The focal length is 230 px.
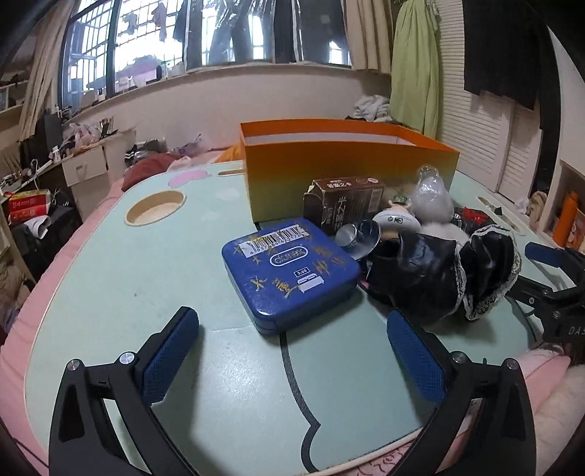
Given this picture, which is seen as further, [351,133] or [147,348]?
[351,133]

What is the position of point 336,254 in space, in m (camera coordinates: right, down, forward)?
(0.025, 0.005, 0.122)

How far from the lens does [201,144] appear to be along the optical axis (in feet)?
4.116

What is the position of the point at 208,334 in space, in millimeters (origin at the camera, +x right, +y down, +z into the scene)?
(-43, 46, 105)

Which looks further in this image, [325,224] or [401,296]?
[325,224]

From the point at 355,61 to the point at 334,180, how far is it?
1481 millimetres

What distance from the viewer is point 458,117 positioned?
0.776 metres

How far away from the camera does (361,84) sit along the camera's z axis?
3.943 feet

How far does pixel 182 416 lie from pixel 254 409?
0.033m

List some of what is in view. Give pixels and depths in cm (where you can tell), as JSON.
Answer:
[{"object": "small metal cup", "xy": [356, 237], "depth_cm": 13.5}, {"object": "brown carton", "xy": [343, 201], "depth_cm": 15.4}, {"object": "black lace-trimmed cloth", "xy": [439, 270]}, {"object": "pale green table", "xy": [182, 264], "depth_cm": 14.8}, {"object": "blue tin", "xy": [289, 270], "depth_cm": 11.5}, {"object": "white fluffy toy", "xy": [444, 231], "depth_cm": 13.4}]

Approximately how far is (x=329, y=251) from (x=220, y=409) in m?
0.098

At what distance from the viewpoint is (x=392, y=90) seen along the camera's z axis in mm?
990

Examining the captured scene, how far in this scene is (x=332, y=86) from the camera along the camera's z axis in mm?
1205

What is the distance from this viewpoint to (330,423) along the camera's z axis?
7.0 centimetres

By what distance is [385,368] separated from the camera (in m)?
0.089

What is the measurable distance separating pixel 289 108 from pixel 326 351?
1.491m

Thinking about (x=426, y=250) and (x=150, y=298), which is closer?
(x=426, y=250)

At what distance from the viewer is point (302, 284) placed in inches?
4.27
